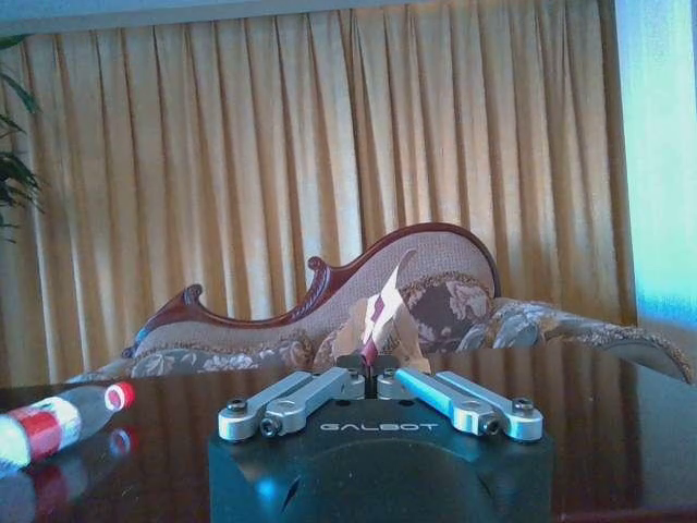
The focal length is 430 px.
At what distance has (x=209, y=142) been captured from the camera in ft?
7.949

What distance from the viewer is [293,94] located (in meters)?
2.415

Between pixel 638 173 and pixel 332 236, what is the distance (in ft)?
5.039

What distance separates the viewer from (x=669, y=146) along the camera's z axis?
5.764 ft

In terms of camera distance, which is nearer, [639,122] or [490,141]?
[639,122]

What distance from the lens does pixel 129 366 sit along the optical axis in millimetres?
1722

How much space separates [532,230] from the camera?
2.478 meters

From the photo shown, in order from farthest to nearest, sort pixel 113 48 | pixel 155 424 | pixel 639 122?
pixel 113 48
pixel 639 122
pixel 155 424

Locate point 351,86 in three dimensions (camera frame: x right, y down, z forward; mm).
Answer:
(42, -1012, 2413)

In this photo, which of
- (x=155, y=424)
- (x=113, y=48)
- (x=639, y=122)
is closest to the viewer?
(x=155, y=424)

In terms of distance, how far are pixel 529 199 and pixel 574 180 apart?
0.942 feet

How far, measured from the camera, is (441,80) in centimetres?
244.8

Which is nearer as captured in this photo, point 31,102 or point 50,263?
point 31,102

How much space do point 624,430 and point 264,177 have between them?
2.247m

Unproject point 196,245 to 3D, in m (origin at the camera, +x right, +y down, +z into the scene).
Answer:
(-0.845, -0.109, 2.443)

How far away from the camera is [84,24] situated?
7.549 ft

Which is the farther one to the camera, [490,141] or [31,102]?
[490,141]

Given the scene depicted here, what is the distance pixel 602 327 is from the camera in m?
1.114

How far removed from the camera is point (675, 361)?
1.051 metres

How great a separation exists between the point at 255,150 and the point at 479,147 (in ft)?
4.231

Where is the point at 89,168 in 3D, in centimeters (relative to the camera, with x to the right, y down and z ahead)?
(-145.5, -55.3, 242.1)

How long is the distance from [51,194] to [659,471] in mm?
2896

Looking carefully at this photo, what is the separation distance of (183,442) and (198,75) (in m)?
2.412
